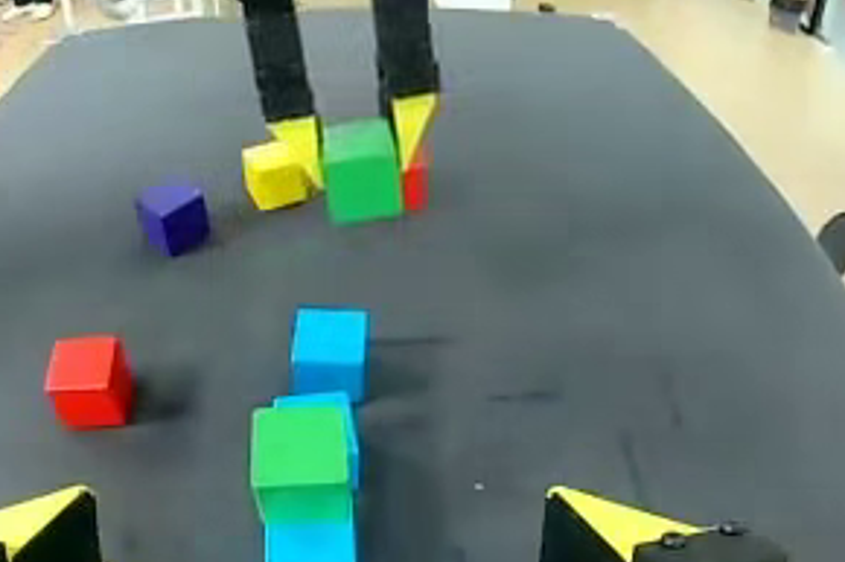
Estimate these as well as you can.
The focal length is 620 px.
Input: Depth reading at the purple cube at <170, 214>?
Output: Approximately 32.9 centimetres.
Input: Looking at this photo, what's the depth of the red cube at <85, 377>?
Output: Looks like 24.6 centimetres.
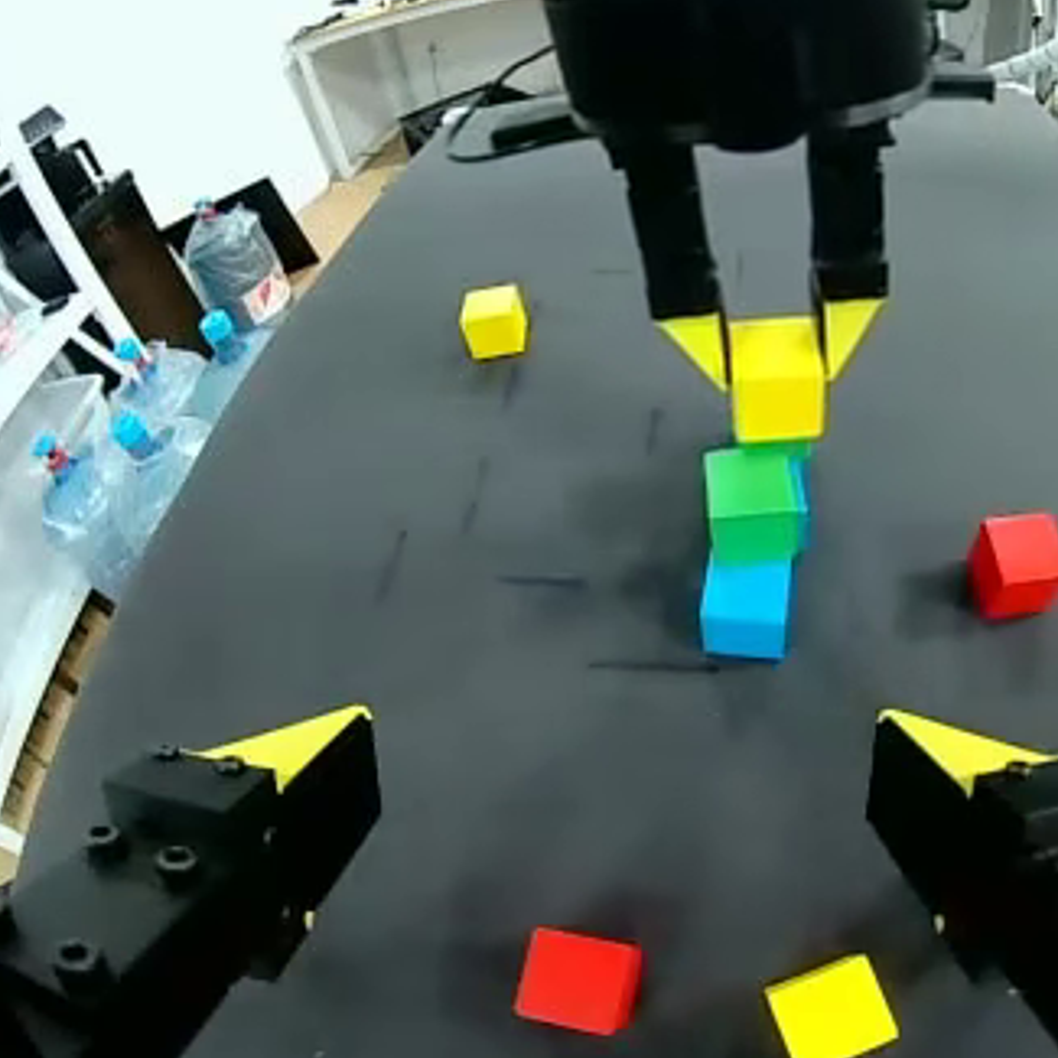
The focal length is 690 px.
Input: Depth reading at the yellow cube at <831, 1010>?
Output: Approximately 14.1 centimetres.
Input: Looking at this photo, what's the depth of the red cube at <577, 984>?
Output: Looks like 15.6 centimetres.
